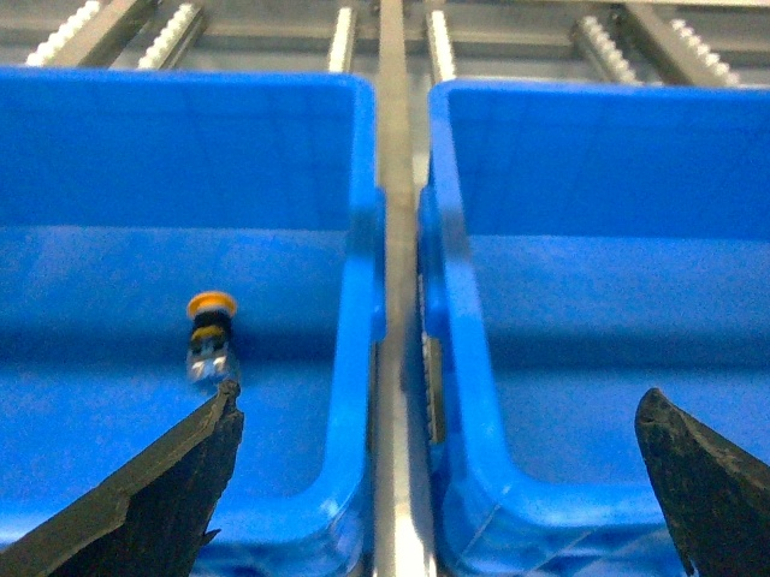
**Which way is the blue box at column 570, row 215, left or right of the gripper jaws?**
Looks like right.

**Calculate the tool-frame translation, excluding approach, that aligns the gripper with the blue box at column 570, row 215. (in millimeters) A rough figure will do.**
Move the gripper 159mm right and 96mm down.

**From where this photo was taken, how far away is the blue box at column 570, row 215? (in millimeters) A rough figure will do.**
It's 473mm away.

